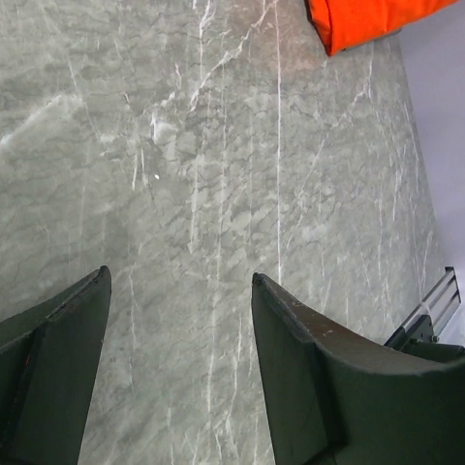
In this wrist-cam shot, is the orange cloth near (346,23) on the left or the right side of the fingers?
right
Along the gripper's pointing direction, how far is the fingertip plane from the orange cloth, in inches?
about 15.2 inches
